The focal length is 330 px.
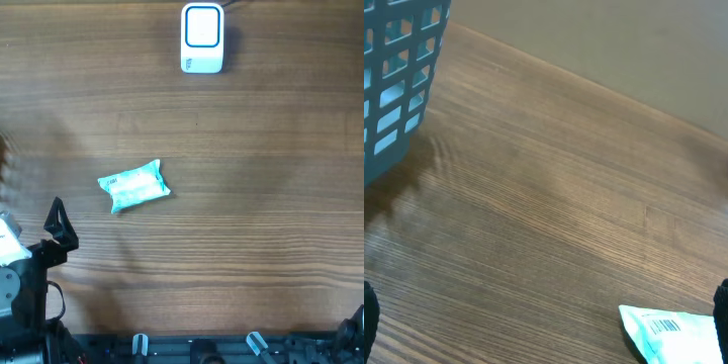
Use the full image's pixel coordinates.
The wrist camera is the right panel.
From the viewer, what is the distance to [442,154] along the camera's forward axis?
13.24 inches

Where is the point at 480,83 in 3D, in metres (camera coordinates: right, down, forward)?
(-0.091, -0.138, 0.460)

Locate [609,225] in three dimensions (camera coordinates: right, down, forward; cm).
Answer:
(6.6, 4.5, 34.2)

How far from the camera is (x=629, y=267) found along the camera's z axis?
30.9 cm

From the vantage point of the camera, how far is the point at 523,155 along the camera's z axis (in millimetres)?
377

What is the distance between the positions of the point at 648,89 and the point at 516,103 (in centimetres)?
26.5

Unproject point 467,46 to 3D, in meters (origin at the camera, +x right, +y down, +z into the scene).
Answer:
(-0.126, -0.217, 0.528)

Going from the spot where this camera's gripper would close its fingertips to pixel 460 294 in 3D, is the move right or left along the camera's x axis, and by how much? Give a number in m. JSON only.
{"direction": "left", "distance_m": 0.062}

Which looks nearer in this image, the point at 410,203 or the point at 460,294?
the point at 460,294

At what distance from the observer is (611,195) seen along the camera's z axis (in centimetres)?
37.8

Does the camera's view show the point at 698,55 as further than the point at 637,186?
Yes

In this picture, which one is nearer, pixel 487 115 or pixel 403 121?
pixel 403 121

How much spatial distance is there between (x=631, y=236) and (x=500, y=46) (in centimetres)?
40.7

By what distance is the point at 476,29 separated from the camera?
58.2 centimetres

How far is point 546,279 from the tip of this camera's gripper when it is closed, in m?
0.182

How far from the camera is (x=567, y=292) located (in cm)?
26.9

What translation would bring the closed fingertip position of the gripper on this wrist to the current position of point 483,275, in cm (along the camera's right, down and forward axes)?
(-4.8, 3.9, 16.0)

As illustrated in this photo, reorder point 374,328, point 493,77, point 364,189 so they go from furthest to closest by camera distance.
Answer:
point 493,77
point 364,189
point 374,328

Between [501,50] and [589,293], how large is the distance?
17.42 inches

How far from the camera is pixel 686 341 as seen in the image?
230 millimetres

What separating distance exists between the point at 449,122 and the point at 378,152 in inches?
5.34

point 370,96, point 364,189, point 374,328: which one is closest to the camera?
point 374,328

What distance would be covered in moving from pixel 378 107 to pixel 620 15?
1.440 ft

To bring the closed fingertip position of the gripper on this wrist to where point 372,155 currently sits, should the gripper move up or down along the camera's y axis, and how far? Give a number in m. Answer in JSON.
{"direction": "up", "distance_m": 0.053}

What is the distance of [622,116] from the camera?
1.734ft

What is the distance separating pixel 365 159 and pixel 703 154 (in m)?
0.484

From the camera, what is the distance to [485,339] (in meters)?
0.222
